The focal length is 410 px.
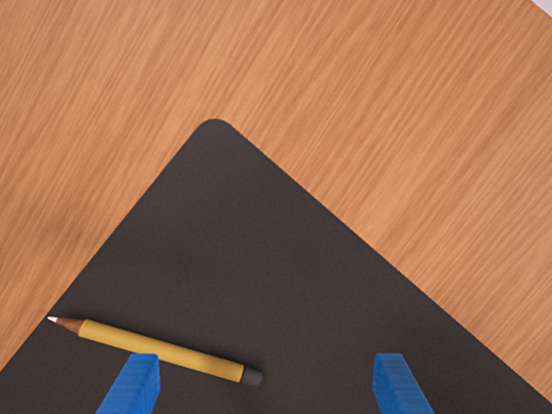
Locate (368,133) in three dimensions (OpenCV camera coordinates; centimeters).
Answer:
(4.2, -3.3, 18.6)

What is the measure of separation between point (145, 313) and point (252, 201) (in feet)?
0.256

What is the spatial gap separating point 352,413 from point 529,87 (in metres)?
0.182

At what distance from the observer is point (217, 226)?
0.639 ft

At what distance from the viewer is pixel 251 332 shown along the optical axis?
0.675ft

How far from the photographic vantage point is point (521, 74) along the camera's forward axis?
7.11 inches

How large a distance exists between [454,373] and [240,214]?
140mm

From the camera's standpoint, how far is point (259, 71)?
18.1cm

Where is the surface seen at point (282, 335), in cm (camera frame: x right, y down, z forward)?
(0.3, 6.5, 20.6)

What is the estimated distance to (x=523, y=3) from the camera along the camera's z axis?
0.573 feet

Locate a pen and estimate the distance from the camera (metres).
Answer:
(162, 350), 0.199 metres

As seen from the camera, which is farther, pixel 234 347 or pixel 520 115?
pixel 234 347

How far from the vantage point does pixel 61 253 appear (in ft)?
0.649

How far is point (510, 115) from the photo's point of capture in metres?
0.184

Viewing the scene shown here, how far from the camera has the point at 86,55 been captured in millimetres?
180

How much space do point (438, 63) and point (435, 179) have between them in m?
0.051
